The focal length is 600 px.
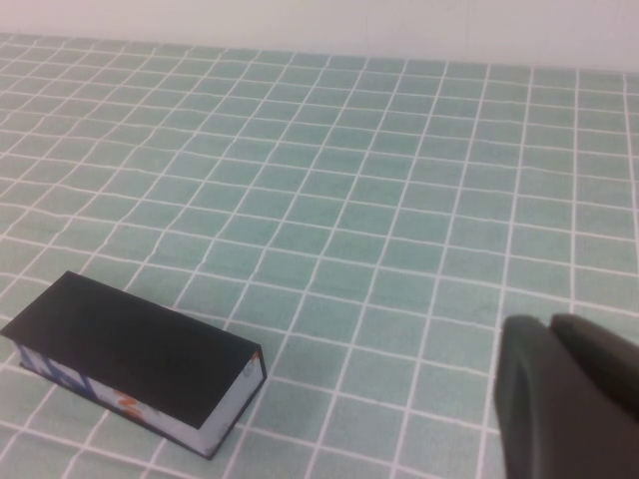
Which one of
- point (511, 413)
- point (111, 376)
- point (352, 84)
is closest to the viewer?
point (511, 413)

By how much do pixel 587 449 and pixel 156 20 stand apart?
2.972 ft

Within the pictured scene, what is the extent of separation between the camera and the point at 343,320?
0.47 metres

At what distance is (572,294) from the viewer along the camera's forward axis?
46.6 cm

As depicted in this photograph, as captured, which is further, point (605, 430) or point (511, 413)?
point (511, 413)

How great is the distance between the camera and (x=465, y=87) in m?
0.72

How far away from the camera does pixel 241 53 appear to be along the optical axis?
0.86 metres

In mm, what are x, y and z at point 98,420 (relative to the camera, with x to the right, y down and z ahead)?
(-151, 116, 419)

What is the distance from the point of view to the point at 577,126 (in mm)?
641

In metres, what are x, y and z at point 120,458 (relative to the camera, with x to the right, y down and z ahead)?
(-0.128, 0.134, 0.396)

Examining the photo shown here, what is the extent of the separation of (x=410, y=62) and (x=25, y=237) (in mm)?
505

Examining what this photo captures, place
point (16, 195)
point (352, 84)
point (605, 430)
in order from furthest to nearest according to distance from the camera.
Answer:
point (352, 84) > point (16, 195) > point (605, 430)

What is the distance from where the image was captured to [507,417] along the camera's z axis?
112mm

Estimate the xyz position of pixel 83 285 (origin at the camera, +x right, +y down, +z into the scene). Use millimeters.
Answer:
(-173, 25, 450)

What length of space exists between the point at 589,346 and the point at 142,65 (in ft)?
2.81

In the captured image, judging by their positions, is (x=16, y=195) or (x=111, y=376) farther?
(x=16, y=195)

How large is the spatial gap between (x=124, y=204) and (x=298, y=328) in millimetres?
254

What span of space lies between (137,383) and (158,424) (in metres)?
0.03

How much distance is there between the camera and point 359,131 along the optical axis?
2.214 ft

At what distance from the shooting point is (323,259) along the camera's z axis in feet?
1.71

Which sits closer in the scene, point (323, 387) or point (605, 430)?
point (605, 430)

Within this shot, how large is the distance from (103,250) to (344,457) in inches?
12.05

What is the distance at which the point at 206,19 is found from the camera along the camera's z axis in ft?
2.75
